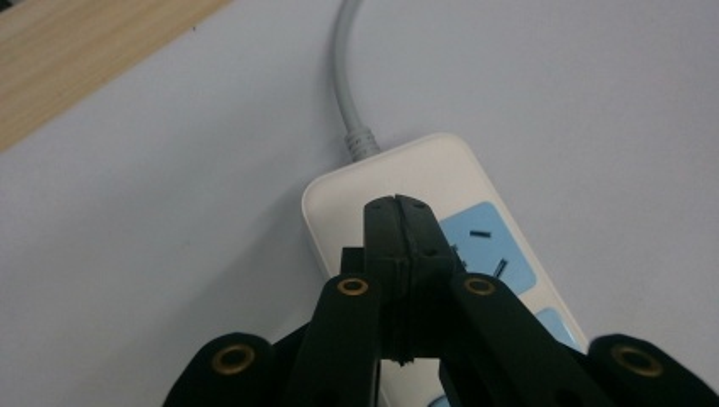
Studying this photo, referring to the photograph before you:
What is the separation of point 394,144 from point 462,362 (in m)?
0.120

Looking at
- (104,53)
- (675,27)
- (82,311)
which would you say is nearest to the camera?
(82,311)

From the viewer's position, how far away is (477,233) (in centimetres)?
13.0

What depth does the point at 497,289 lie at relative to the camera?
7.1cm

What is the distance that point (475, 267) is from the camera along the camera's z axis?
126mm

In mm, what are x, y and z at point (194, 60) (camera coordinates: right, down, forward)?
(-80, -70, 177)

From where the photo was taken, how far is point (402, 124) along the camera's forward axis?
17.8 cm

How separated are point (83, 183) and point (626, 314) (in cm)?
23.6

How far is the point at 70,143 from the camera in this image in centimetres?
15.7

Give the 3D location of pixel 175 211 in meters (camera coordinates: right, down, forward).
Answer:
(-0.076, 0.003, 0.152)

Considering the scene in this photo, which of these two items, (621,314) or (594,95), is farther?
(594,95)

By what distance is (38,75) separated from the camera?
0.609 feet

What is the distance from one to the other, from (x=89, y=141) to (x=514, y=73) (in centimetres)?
20.7

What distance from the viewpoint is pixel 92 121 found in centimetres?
16.1

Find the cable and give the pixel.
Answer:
(341,75)

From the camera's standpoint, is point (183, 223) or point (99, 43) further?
point (99, 43)

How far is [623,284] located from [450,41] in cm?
14.5

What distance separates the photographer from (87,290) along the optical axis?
138 millimetres
